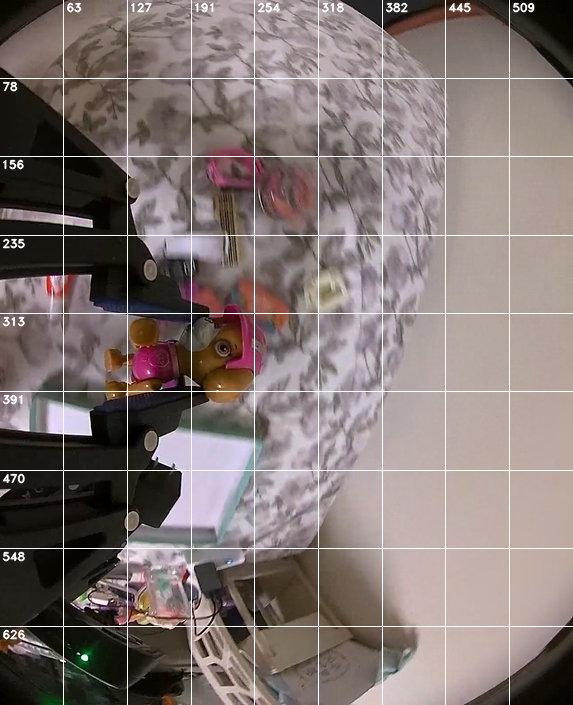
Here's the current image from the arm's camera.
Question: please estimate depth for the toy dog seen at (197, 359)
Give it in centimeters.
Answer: 10.5

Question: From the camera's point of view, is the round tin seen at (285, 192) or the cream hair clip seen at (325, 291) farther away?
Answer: cream hair clip

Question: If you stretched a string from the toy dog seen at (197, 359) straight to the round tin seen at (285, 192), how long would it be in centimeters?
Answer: 22.3

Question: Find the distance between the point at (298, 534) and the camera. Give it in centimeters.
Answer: 50.8

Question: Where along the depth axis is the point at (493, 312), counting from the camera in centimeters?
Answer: 33.1

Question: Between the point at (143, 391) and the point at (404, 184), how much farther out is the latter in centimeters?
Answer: 24.4

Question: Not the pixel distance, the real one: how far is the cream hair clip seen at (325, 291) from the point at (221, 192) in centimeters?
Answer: 17.0

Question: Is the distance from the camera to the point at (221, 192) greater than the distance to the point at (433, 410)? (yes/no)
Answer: No

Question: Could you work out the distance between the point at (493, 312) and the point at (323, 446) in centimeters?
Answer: 37.3

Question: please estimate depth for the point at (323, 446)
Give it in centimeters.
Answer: 43.4

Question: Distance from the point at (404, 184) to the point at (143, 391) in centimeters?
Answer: 47.6

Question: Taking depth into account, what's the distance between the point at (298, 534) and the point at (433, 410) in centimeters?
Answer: 39.3

